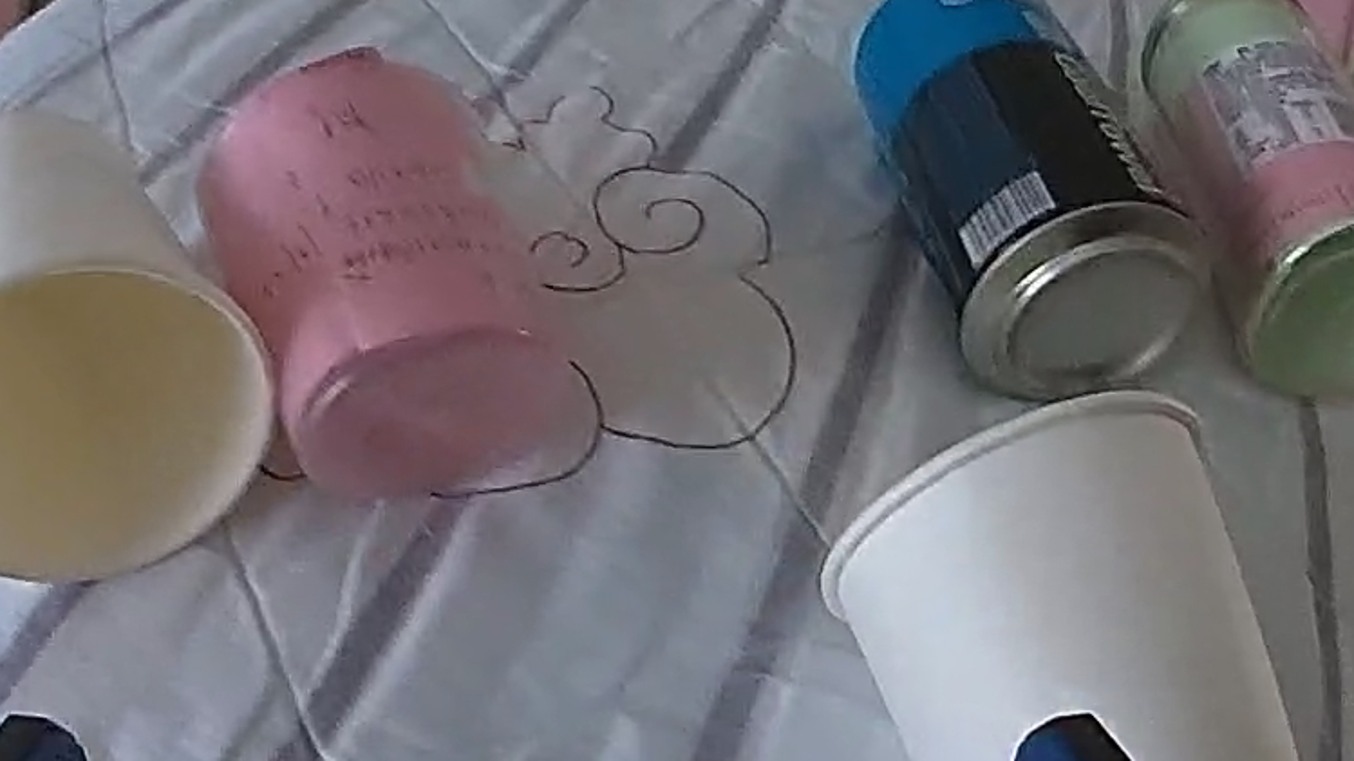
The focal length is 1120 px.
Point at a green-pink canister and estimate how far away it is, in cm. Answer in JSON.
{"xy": [1311, 192], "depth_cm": 22.3}
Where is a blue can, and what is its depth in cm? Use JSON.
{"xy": [1040, 192], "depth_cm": 21.6}
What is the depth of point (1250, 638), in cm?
14.3
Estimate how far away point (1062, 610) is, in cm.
14.2
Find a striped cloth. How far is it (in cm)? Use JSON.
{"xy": [570, 662], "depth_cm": 19.7}
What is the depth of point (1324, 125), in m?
0.23
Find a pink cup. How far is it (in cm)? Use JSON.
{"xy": [389, 282], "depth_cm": 18.9}
